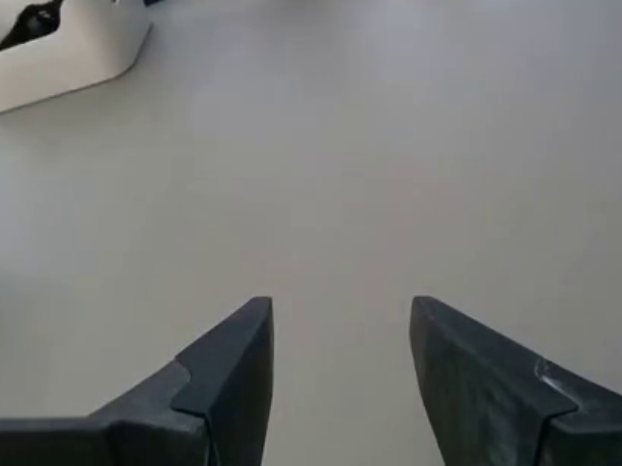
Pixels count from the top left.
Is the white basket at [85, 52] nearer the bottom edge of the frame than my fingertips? No.
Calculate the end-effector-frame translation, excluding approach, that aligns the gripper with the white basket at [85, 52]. Shift it 20.2 centimetres to the left and 6.1 centimetres up.
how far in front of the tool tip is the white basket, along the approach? Around 37.2 centimetres forward.
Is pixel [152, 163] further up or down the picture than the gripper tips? In the picture, pixel [152, 163] appears further up.
